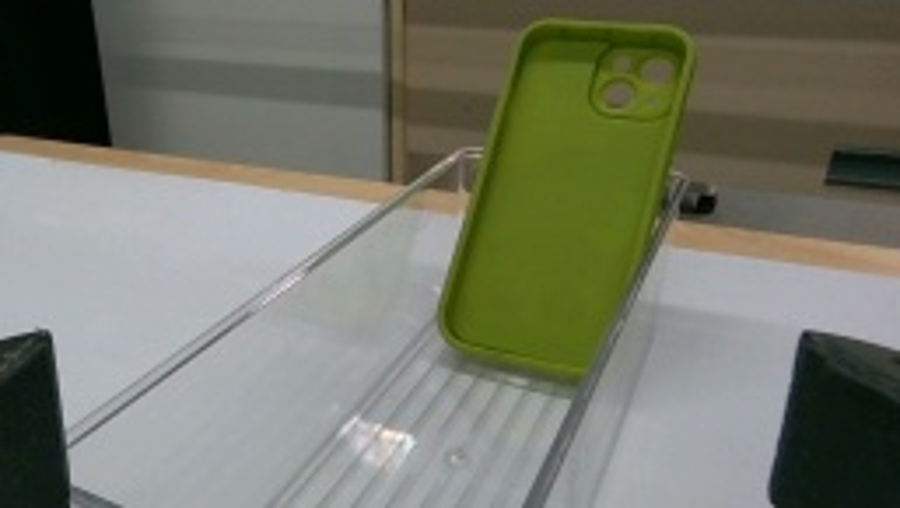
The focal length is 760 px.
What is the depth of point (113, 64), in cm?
183.0
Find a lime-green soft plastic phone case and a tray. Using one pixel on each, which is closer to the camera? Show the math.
Lime-green soft plastic phone case: at (579, 145), depth ≈ 32.3 cm
Tray: at (337, 478), depth ≈ 26.0 cm
Comparison: 26.0 < 32.3
Closer to the camera: tray
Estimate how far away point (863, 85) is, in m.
1.20
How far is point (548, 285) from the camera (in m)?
0.32
